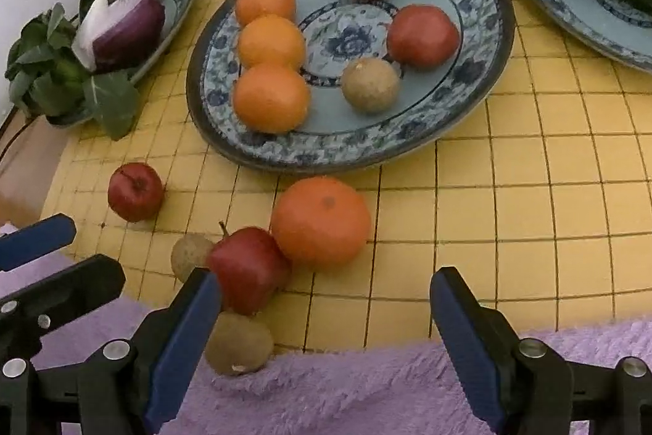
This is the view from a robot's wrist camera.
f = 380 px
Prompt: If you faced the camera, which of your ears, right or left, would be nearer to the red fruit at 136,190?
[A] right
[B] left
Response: A

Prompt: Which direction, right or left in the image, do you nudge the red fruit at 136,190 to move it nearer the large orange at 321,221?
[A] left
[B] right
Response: B

